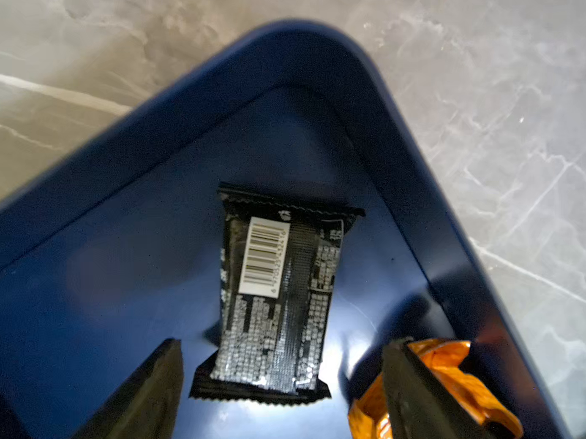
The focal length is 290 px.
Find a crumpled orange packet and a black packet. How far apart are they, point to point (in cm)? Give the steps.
Crumpled orange packet: at (451, 371), depth: about 11.3 cm
Black packet: at (276, 283), depth: about 10.7 cm
Offset in the image plane: about 7.8 cm
Depth offset = 11.3 - 10.7 = 0.6 cm
Straight-line distance = sqrt(offset in the image plane^2 + depth offset^2) = sqrt(7.8^2 + 0.6^2) = 7.8 cm
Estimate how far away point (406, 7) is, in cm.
11.6
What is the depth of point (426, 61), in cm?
11.7
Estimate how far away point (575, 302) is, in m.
0.126
